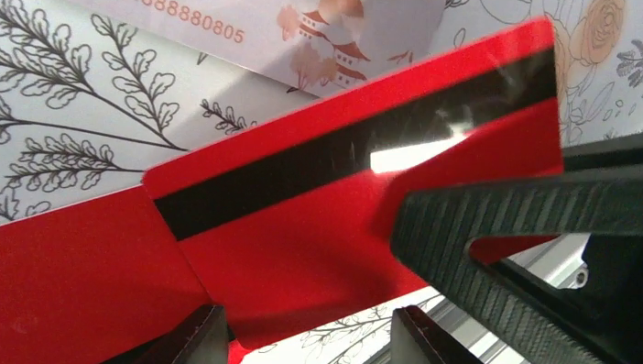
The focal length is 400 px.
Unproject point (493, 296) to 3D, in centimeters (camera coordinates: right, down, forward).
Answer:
(3.5, 2.3, 8.2)

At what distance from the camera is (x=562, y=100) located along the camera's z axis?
152 millimetres

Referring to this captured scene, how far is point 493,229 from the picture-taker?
7.9 cm

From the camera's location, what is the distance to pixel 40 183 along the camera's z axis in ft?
0.23

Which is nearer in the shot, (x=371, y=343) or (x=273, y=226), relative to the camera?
(x=273, y=226)

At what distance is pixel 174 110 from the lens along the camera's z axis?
7.8cm

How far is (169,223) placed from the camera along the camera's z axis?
8.1cm

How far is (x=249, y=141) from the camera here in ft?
0.25

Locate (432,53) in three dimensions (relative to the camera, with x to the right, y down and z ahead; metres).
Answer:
(0.030, -0.035, 0.110)

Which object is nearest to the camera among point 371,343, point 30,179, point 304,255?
point 30,179

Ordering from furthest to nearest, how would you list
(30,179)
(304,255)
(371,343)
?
(371,343), (304,255), (30,179)

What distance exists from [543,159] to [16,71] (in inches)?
4.06

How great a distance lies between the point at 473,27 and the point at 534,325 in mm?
81

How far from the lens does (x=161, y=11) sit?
0.232 ft

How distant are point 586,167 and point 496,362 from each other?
0.12 m

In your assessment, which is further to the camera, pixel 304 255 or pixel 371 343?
pixel 371 343

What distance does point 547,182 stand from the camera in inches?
2.97

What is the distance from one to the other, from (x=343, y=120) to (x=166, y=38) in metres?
0.04

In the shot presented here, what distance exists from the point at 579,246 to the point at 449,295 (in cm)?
14.2

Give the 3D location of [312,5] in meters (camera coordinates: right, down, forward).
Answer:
(-0.002, -0.038, 0.086)

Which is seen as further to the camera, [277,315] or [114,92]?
[277,315]

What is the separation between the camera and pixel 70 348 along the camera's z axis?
0.08 m
